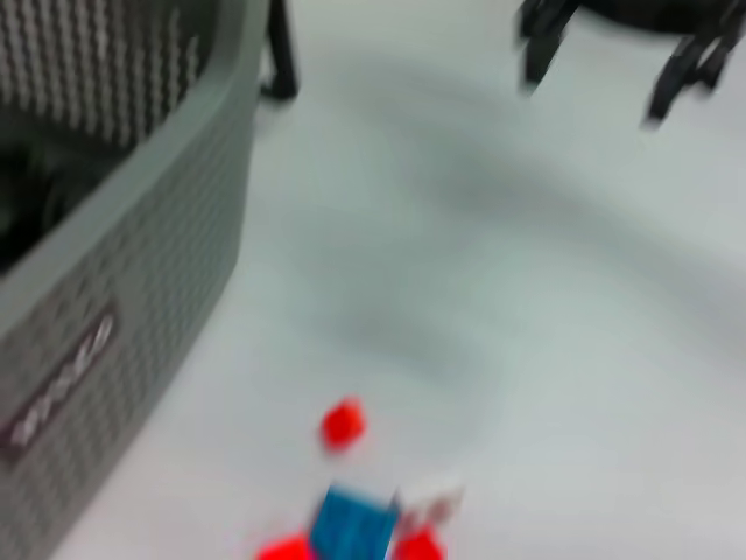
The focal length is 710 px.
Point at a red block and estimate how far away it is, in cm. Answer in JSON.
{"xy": [342, 422], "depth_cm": 32.5}
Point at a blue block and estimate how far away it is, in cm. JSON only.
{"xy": [353, 525], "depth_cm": 29.7}
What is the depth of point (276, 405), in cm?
34.0
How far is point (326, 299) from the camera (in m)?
0.390
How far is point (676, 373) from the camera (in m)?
0.402
